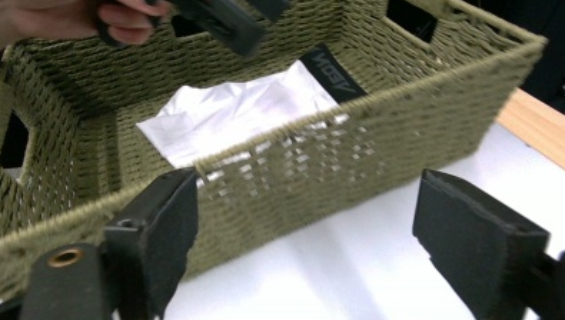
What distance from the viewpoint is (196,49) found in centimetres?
37.8

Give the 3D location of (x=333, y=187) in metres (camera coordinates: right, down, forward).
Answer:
(0.040, 0.022, 0.244)

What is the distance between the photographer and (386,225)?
266 mm

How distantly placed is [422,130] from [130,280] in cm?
22.5

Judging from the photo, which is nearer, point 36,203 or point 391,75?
point 36,203

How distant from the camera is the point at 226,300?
0.234 metres

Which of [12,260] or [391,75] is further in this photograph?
[391,75]

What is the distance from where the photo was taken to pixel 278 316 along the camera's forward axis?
0.737ft

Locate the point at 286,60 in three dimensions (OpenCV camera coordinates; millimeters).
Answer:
(6, -138, 432)

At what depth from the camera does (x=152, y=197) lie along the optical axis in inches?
2.98

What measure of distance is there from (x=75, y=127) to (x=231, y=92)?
0.185 metres

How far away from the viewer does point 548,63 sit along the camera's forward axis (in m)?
1.157

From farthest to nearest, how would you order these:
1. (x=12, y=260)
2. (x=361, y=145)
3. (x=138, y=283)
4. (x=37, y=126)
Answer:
(x=37, y=126)
(x=361, y=145)
(x=12, y=260)
(x=138, y=283)

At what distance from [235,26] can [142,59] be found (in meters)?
0.220

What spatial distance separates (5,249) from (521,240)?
20.2 centimetres

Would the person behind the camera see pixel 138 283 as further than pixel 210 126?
No

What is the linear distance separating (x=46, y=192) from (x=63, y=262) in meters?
0.251

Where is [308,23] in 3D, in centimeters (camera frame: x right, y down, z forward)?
(3.5, -18.5, 42.3)

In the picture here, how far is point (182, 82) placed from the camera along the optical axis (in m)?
0.400

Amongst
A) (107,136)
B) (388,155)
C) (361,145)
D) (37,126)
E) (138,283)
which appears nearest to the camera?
(138,283)

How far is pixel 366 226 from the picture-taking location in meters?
0.266

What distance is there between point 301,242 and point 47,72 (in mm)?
319

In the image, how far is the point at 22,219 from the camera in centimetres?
21.2
